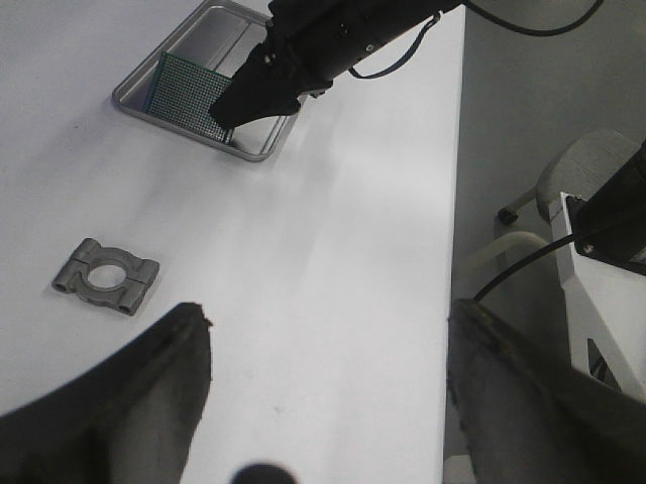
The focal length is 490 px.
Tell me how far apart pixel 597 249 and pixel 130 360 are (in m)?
0.51

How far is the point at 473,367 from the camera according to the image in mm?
98

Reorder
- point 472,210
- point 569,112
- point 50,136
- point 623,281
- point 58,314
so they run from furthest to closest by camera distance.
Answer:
point 569,112 → point 472,210 → point 623,281 → point 50,136 → point 58,314

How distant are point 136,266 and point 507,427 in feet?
0.95

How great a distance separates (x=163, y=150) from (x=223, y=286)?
5.51 inches

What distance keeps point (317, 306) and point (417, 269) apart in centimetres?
9.9

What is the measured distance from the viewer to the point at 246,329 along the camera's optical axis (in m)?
0.34

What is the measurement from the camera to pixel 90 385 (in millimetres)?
78

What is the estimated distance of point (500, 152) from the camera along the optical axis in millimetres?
1840

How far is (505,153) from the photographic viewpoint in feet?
6.05

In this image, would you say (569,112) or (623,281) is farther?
(569,112)

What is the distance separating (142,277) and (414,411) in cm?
20.0

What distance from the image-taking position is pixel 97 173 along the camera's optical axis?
15.04 inches

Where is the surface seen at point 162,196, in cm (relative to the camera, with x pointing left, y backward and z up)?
(12.6, -38.6, 1.8)

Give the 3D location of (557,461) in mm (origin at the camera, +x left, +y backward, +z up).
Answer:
(-33, -71, -34)

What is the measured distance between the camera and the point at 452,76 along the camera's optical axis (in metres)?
0.64

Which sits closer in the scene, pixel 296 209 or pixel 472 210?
pixel 296 209

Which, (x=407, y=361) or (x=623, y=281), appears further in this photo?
(x=623, y=281)

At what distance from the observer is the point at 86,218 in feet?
1.16

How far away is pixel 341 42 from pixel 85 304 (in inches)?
9.56

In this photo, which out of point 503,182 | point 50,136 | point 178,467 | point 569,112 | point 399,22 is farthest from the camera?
point 569,112

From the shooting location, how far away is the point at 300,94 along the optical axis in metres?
0.36

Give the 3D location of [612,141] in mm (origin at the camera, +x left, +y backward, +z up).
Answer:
(-733, -1269, 199)
